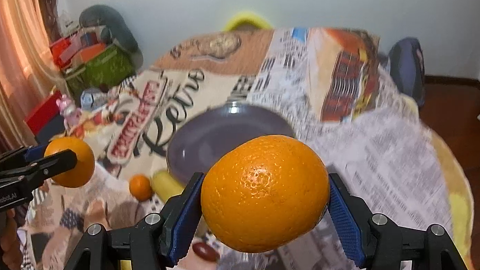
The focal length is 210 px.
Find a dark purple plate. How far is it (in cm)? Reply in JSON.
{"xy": [225, 138], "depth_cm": 33.5}
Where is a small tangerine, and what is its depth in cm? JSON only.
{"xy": [139, 187], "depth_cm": 25.1}
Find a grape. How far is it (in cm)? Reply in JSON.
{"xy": [205, 250], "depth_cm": 18.8}
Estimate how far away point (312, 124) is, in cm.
33.8
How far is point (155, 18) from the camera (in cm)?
125.3
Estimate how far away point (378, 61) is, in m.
0.491
